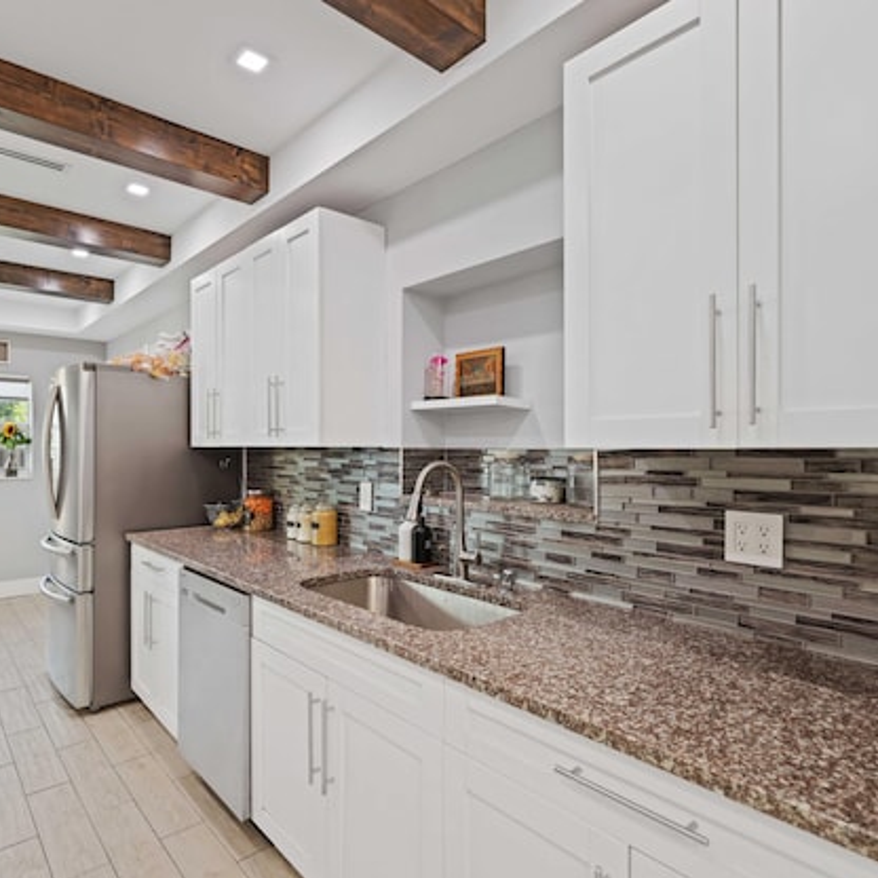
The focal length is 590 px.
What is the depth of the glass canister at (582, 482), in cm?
194.6
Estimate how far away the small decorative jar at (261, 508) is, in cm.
332.8
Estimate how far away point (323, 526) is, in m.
2.842
